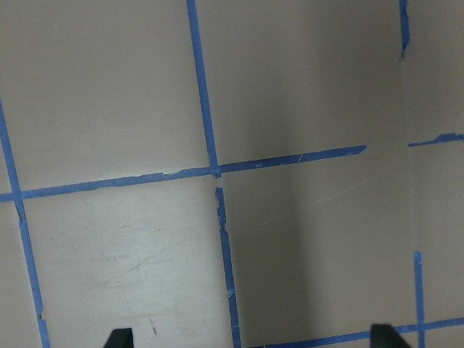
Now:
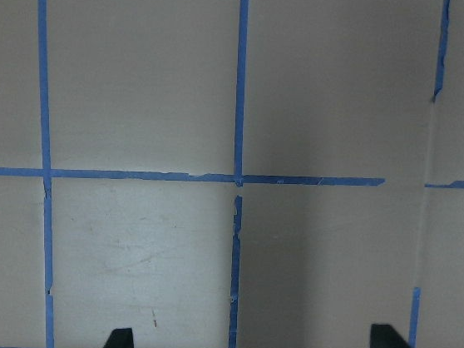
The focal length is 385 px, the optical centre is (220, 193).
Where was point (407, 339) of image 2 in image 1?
[416, 306]
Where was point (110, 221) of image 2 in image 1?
[90, 234]
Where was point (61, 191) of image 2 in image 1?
[36, 212]
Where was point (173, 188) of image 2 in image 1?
[149, 190]
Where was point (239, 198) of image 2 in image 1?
[220, 189]
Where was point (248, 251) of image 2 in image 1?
[237, 243]
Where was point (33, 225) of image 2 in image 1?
[13, 251]
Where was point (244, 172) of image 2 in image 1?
[219, 162]
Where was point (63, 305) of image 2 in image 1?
[58, 328]
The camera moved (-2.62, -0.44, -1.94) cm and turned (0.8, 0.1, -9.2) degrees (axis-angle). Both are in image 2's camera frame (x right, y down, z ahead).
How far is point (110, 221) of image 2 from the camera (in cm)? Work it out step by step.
In image 1: (90, 234)
Lens distortion: small
Without the rotation = (90, 234) rotated by (-0.8, -0.1, 9.2) degrees = (84, 218)
Shift in x = 84 − 110 = -26 px
Pixels from centre = 84 − 220 = -136 px
Depth = (focal length × move right − pixels from centre × move ahead) ÷ shift = (385 × (-2.62) − (-136) × (-1.94)) ÷ (-26) = (-1008.7 − 263.84) ÷ (-26) = -1272.54 ÷ (-26) = 48.9 cm
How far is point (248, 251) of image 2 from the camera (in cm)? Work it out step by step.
In image 1: (237, 243)
Lens distortion: small
Without the rotation = (237, 243) rotated by (-0.8, -0.1, 9.2) degrees = (228, 250)
Shift in x = 228 − 248 = -20 px
Pixels from centre = 228 − 220 = 8 px
Depth = (focal length × move right − pixels from centre × move ahead) ÷ shift = (385 × (-2.62) − 8 × (-1.94)) ÷ (-20) = (-1008.7 − (-15.52)) ÷ (-20) = -993.18 ÷ (-20) = 49.7 cm
